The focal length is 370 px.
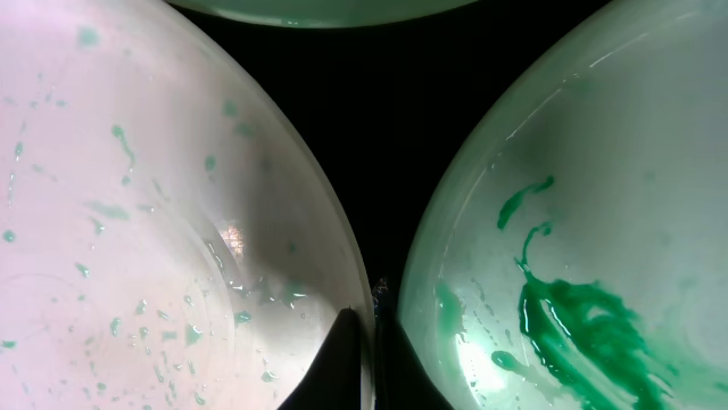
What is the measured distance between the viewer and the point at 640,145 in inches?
3.36

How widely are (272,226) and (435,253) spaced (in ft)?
0.14

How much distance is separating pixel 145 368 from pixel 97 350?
0.01 meters

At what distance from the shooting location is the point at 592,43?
7.9 centimetres

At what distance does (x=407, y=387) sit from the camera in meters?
0.06

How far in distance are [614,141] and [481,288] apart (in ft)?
0.16

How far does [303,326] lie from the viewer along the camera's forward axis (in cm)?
9.9

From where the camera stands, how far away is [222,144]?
90 millimetres

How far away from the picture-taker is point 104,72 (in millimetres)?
86

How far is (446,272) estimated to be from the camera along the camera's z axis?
9.7 cm

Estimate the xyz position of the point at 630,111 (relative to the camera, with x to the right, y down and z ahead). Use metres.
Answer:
(0.061, -0.021, 0.082)

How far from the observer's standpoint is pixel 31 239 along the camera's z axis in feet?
0.32

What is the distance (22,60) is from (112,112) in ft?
0.07

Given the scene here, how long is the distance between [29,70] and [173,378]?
0.09 m

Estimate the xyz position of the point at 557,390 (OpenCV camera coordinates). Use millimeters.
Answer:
(59, 56, 110)

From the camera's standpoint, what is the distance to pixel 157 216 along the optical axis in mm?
94

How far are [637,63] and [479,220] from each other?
0.156ft

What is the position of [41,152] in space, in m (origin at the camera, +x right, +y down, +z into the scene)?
(-0.080, -0.013, 0.091)
